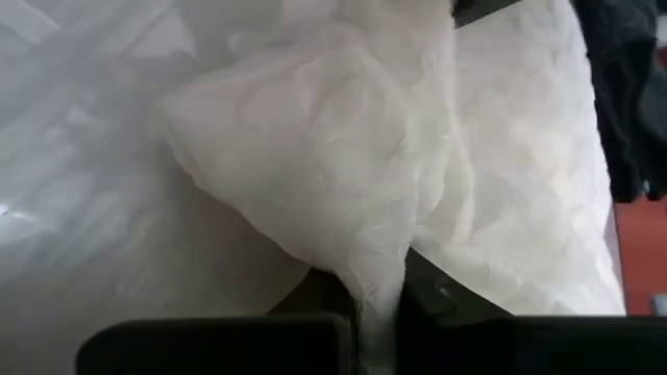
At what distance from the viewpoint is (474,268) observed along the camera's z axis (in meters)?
0.12

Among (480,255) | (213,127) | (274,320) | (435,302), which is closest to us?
(274,320)

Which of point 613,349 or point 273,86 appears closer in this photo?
point 613,349

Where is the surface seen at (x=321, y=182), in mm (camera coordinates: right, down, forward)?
(-4, -2, 90)

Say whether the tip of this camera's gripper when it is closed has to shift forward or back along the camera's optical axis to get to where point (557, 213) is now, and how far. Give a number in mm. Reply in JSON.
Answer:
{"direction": "forward", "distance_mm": 35}

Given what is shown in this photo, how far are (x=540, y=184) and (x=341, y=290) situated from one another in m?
0.12

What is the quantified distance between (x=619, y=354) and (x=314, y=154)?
0.07m

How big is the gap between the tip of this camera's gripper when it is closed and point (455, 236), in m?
0.04

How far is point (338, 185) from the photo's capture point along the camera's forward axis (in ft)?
0.29

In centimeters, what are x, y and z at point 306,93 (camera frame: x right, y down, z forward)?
(-0.9, -2.9, 10.0)

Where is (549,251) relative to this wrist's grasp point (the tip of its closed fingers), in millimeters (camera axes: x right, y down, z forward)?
(78, 6, 29)

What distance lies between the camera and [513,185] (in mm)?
140

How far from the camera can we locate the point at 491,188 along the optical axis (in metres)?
0.14

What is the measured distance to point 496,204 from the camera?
136mm

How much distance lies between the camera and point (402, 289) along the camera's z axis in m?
0.07

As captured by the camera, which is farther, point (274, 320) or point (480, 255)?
point (480, 255)

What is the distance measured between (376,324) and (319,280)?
16 mm

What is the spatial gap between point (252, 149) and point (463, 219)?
7.9 cm

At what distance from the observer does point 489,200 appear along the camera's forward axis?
135 millimetres

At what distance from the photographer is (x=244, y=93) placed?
9.6cm

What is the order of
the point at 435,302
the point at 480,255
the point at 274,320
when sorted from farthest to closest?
1. the point at 480,255
2. the point at 435,302
3. the point at 274,320

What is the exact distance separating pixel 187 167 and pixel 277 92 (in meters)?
0.03

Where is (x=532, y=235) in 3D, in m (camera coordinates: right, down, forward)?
(0.080, 0.018, 0.137)

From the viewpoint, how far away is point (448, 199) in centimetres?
12.0

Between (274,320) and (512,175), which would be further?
(512,175)

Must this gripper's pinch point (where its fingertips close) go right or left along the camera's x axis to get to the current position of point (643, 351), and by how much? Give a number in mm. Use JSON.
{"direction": "right", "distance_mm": 23}

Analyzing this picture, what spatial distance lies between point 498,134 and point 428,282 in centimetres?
9.9
